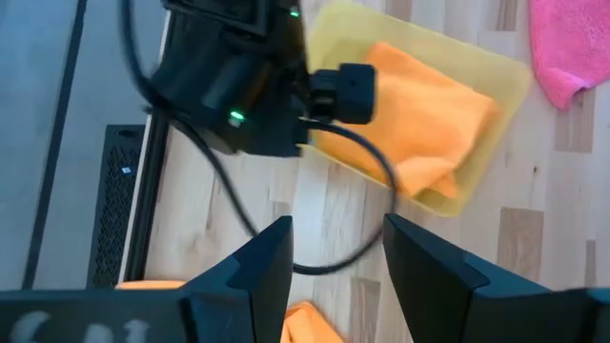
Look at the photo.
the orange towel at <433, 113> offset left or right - right by 14.2 centimetres
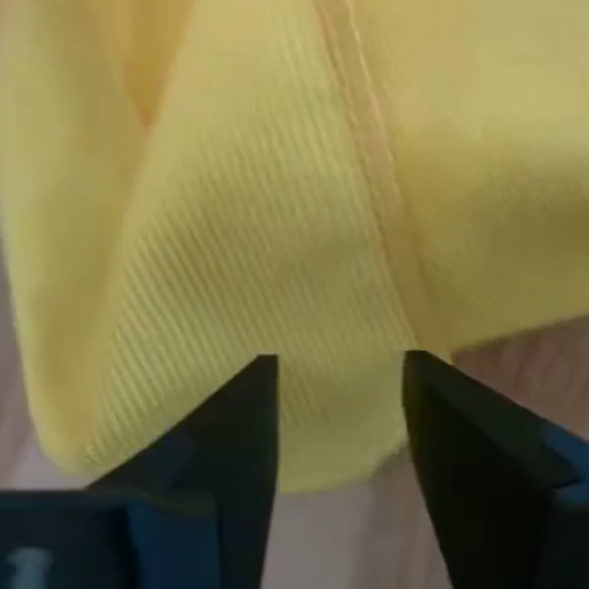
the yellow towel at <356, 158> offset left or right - right by 0.3 centimetres
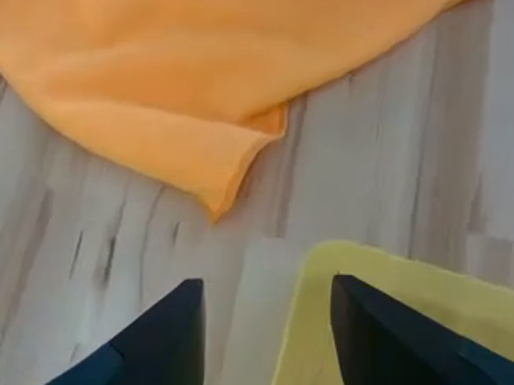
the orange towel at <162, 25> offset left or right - left by 4.8 centimetres
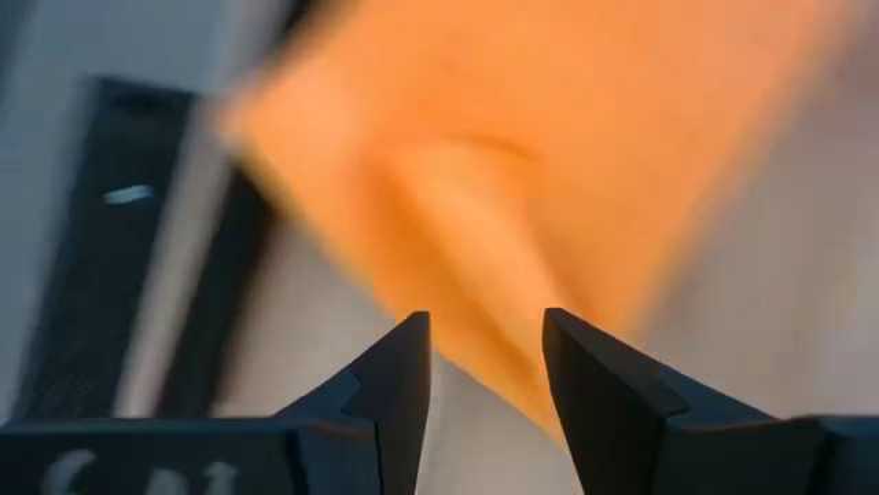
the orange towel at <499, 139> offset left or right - right by 1.0 centimetres
